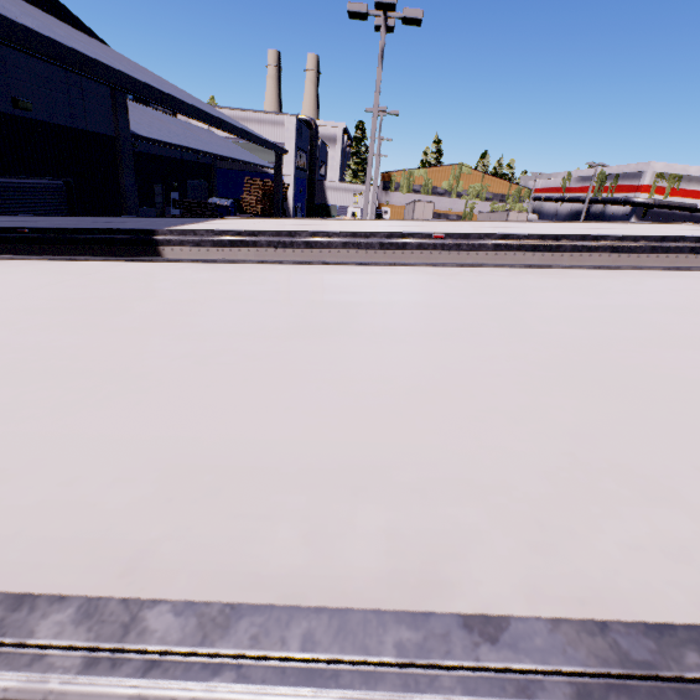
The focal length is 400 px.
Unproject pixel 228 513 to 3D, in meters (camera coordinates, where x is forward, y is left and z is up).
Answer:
(0.67, 0.20, -0.27)

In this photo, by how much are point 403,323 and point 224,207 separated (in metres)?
28.7

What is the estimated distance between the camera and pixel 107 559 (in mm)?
594

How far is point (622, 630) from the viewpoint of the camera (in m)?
0.46

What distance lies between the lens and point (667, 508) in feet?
2.20

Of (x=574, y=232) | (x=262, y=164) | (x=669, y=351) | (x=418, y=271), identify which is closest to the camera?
(x=669, y=351)

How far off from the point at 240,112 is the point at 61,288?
40690mm

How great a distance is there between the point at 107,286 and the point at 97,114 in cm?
1527

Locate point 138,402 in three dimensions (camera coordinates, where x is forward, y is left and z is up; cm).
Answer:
(103, 54, -13)

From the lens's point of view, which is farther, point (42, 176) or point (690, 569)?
point (42, 176)

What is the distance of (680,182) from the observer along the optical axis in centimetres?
4516

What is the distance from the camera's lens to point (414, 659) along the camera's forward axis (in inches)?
17.3

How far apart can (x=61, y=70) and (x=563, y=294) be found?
622 inches

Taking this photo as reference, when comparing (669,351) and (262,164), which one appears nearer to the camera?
(669,351)

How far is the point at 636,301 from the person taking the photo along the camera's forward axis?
196cm

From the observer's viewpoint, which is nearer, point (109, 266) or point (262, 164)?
point (109, 266)

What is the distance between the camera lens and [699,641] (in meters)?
0.45

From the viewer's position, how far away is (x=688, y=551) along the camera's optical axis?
0.59 meters

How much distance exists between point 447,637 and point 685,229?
7.85 metres

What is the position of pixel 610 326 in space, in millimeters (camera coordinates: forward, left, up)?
(1593, -1068, 99)

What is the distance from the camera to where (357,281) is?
2.39 metres

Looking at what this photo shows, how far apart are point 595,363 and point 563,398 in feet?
1.03

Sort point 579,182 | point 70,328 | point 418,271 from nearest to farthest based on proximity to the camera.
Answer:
point 70,328, point 418,271, point 579,182
